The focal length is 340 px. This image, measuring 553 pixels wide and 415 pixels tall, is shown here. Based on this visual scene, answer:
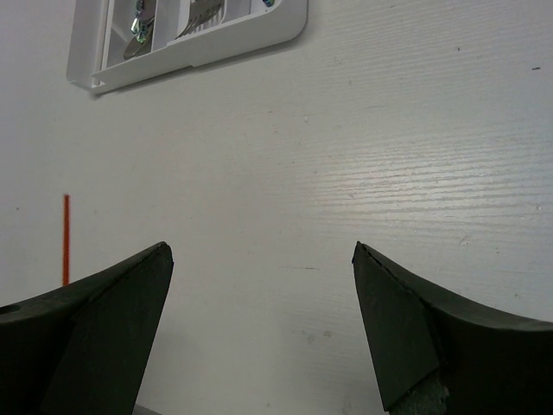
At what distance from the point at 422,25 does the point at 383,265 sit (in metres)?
0.23

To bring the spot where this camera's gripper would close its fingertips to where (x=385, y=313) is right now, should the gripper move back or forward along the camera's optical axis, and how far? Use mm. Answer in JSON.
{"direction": "back", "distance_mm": 43}

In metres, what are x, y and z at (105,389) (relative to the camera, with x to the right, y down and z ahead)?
(-0.047, 0.048, 0.091)

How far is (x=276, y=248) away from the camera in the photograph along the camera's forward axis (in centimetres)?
29.4

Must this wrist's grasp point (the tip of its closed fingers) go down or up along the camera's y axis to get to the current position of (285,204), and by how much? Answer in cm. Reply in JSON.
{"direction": "up", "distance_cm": 2.4}

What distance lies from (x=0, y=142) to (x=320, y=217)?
2.009 ft

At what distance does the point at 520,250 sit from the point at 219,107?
0.931 feet

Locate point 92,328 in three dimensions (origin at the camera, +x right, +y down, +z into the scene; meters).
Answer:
(-0.047, 0.029, 0.084)

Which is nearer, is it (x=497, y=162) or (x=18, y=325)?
(x=18, y=325)

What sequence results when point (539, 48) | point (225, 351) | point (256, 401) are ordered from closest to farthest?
point (539, 48) → point (256, 401) → point (225, 351)

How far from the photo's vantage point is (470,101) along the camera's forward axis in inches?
9.21

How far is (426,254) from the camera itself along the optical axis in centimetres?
23.5

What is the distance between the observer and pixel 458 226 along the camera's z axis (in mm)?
227

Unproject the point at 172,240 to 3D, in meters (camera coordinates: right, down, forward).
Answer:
(-0.109, 0.030, 0.354)

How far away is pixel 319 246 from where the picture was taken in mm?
274

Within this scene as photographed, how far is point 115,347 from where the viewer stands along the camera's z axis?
0.10m

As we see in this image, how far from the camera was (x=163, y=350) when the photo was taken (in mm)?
340

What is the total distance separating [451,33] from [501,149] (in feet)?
0.31

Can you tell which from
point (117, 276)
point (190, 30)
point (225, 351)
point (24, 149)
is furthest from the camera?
point (24, 149)

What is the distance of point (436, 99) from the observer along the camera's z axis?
9.64 inches

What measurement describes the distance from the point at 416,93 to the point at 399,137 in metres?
0.03

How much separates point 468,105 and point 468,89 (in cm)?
1.2

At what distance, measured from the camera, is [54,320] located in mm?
70

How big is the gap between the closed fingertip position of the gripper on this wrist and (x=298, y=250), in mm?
137

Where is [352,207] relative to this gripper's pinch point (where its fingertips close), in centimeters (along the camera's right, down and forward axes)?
(6.6, -2.1, 11.6)

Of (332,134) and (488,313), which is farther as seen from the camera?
(332,134)
